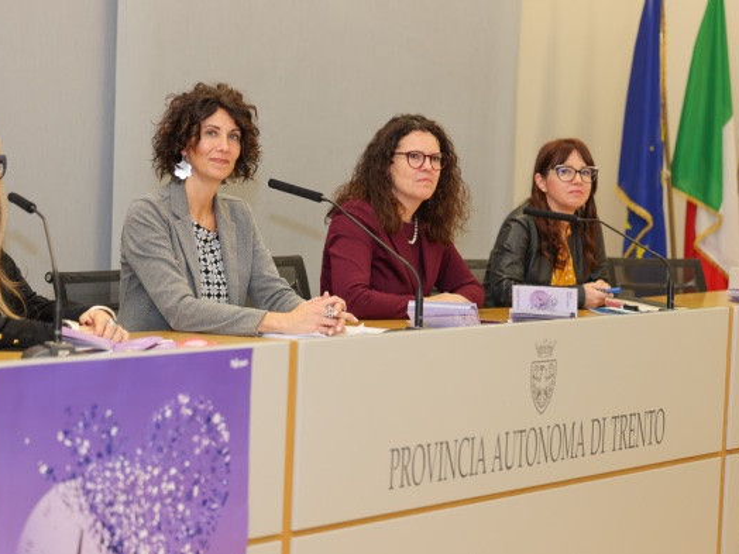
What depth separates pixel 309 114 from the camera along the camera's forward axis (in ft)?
16.5

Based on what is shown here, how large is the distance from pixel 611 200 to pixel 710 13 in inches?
43.3

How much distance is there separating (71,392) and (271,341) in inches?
18.8

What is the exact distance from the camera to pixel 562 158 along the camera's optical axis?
434cm

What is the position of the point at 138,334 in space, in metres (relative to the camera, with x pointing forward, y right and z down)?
(2.91, -0.54, 0.14)

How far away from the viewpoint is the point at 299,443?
2.44 meters

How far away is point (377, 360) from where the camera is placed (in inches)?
101

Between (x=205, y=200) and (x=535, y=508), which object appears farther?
(x=205, y=200)

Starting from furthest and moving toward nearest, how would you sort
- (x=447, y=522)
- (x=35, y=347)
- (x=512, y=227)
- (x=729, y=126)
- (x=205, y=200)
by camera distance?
(x=729, y=126) → (x=512, y=227) → (x=205, y=200) → (x=447, y=522) → (x=35, y=347)

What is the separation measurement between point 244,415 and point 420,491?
505mm

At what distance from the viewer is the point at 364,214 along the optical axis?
3873 millimetres

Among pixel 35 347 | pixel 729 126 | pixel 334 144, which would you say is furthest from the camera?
pixel 729 126

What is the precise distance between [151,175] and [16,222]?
523 millimetres

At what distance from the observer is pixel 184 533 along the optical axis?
2281mm

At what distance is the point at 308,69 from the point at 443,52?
0.75m

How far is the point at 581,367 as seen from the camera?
3.01m

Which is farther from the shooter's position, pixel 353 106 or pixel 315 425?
pixel 353 106

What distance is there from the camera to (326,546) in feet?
8.23

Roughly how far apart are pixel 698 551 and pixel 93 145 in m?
2.56

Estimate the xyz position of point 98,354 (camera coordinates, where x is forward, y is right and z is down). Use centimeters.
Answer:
(218, -48, 14)

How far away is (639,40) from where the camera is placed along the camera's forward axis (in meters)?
6.26

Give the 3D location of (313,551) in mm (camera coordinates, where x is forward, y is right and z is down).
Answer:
(2492, -112, 554)

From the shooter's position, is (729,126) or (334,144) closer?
(334,144)
